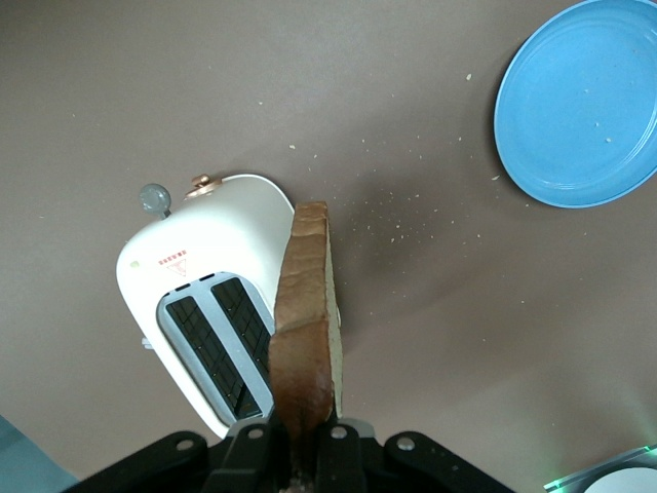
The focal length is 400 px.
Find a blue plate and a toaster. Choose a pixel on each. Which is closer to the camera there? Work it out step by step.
Blue plate: at (576, 108), depth ≈ 41.4 cm
Toaster: at (197, 274), depth ≈ 30.5 cm
Compare the depths: 30.5 < 41.4
Closer: toaster
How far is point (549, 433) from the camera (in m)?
0.564
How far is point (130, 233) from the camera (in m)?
0.464
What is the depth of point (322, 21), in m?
0.393
